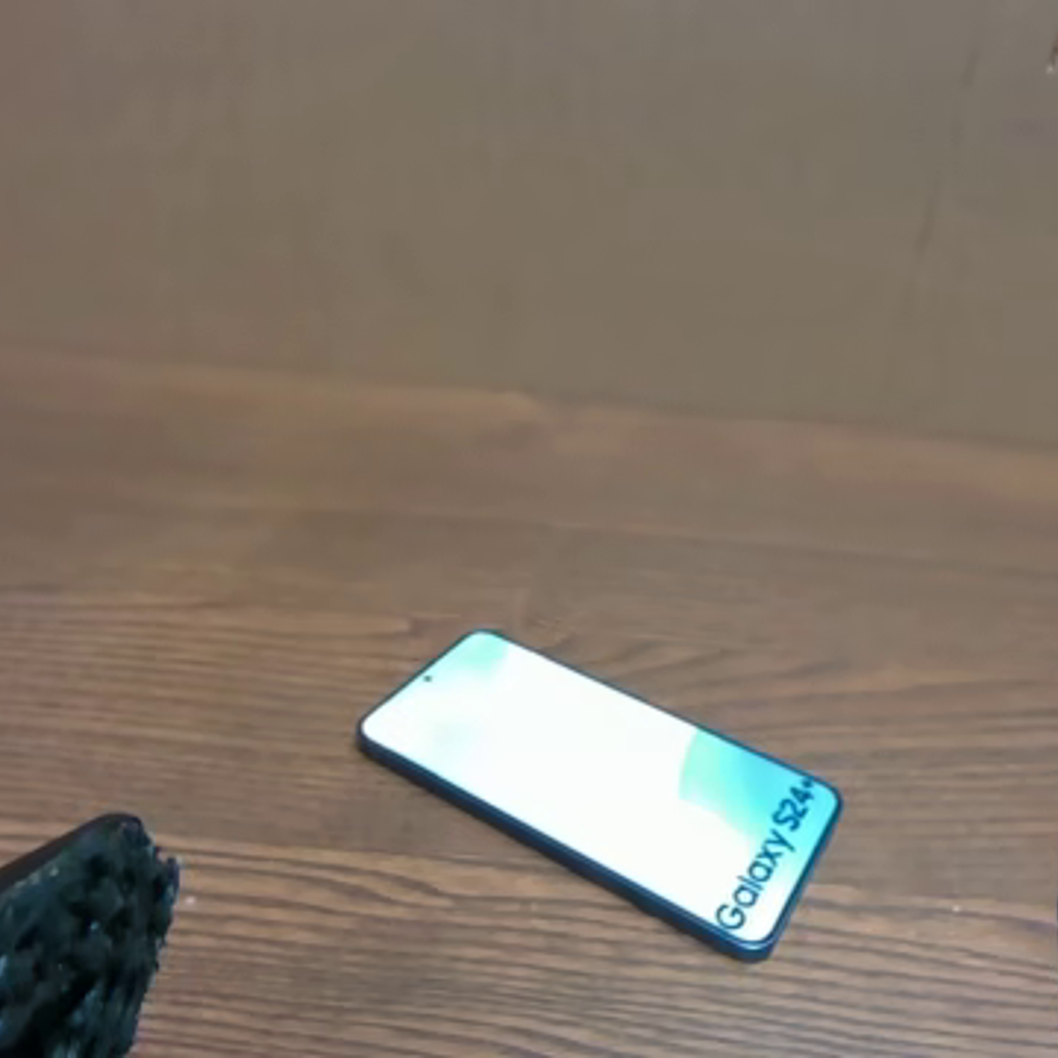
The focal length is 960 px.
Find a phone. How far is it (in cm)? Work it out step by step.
Location: (680, 818)
Edge pixels: (418, 676), (805, 883)
Span in the image = sqrt((805 - 418)^2 + (883 - 676)^2) = 439 px
True span: about 15.4 cm
Distance from the camera = focal length * true span / span in the image = 960 * 15.4 / 439 = 33.7 cm
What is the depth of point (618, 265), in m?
0.586
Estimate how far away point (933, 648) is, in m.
0.418
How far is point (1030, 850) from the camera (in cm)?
32.2
